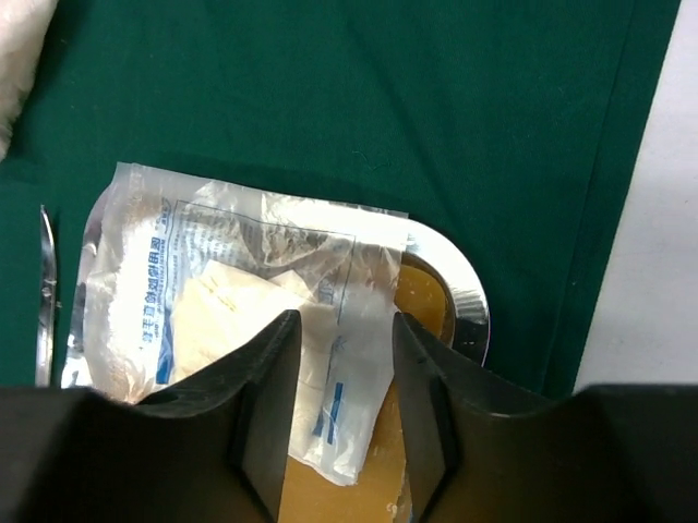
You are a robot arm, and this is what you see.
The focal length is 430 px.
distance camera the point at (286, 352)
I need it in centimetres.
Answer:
12.0 cm.
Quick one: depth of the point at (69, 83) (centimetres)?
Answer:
21.8 cm.
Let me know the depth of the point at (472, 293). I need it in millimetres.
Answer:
147 mm.
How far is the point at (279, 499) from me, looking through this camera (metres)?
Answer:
0.113 m.
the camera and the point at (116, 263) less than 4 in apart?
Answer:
No.
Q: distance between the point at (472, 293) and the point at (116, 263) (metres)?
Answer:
0.153 m.
